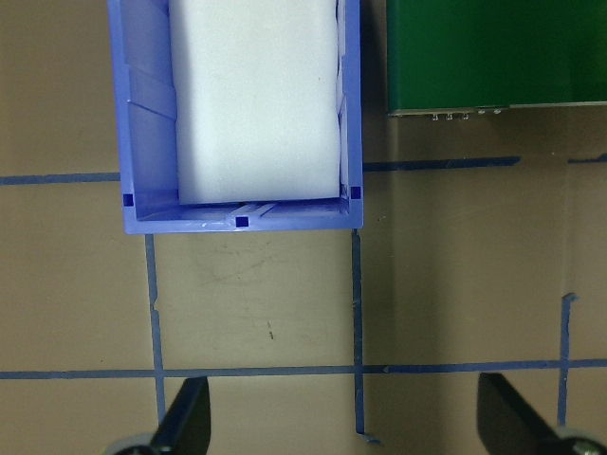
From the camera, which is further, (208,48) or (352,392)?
(352,392)

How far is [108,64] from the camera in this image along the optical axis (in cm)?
49.0

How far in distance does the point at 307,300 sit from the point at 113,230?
24.2cm

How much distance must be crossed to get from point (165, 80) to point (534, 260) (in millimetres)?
444

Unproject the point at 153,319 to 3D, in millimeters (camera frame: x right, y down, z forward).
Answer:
(-185, 111, 528)

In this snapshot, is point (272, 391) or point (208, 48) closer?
point (208, 48)

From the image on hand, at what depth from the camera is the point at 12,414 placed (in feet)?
1.82

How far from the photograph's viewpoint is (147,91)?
0.39 m

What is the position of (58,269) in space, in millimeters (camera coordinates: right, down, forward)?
(-298, 50, 525)

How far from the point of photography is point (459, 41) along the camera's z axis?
1.326ft

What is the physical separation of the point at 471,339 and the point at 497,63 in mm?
304

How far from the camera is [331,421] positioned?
53.5 cm

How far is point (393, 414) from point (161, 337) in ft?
0.97

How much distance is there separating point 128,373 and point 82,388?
6.4 cm

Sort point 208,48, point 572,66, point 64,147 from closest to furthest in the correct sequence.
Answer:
point 572,66
point 208,48
point 64,147

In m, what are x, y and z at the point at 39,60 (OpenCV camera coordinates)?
(-0.302, -0.190, 0.493)

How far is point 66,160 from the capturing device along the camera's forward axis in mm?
507

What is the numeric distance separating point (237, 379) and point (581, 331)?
0.41 metres

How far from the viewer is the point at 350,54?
0.35 m

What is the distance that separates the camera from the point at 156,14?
1.370 ft

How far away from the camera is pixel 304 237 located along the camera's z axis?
0.51 meters

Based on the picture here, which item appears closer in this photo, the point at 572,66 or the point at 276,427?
the point at 572,66

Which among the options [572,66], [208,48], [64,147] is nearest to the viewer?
[572,66]
